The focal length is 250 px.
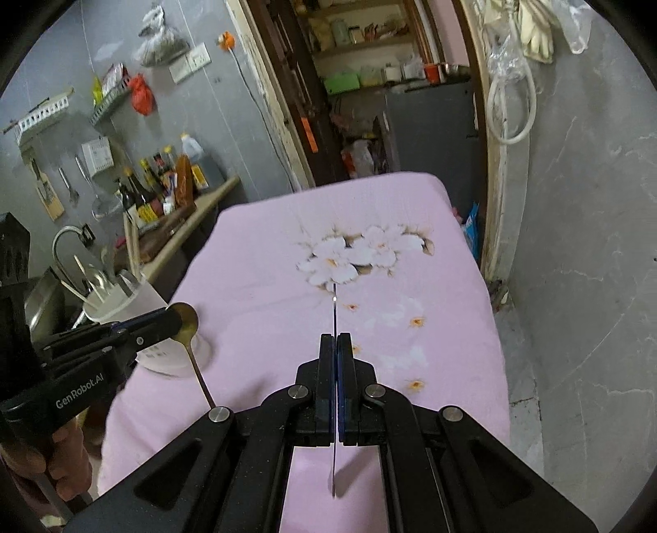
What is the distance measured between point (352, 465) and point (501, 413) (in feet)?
0.418

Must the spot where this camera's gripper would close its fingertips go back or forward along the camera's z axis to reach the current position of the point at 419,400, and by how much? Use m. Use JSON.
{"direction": "forward", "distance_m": 0.049}

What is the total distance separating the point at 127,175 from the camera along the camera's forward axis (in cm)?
66.6

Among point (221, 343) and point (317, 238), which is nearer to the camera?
point (221, 343)

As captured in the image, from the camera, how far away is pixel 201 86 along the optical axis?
60.0 centimetres

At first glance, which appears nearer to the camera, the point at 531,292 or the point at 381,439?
the point at 381,439

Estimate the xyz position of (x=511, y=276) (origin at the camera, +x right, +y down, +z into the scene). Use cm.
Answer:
(83.7, 0.1, 95.1)

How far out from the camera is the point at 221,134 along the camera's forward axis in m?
0.741

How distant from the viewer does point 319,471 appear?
0.513 feet

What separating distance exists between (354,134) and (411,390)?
1987 millimetres

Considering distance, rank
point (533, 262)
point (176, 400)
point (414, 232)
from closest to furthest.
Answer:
point (176, 400) < point (414, 232) < point (533, 262)

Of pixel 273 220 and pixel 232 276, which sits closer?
pixel 232 276

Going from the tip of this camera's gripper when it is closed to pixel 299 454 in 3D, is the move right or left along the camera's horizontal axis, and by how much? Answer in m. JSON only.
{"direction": "left", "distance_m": 0.026}

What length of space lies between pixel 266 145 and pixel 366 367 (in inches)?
34.16

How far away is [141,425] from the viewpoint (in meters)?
0.211

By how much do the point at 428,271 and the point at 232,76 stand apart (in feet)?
2.756

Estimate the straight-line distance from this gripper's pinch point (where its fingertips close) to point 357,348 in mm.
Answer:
112

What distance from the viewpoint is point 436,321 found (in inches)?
8.91

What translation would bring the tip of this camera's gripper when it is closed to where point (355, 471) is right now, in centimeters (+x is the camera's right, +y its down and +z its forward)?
(1.9, 11.3, 2.1)

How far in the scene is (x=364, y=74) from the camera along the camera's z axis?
57.35 inches

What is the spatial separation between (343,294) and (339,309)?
0.068ft

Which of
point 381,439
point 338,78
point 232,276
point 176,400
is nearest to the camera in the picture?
point 381,439

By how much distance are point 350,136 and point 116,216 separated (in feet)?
5.482

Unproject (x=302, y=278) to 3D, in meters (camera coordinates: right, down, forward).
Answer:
(-0.037, 0.002, 0.335)

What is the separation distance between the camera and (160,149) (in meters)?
0.773

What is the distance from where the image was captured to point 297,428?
0.067 meters

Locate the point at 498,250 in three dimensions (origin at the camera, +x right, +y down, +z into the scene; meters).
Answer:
(0.725, -0.114, 0.908)
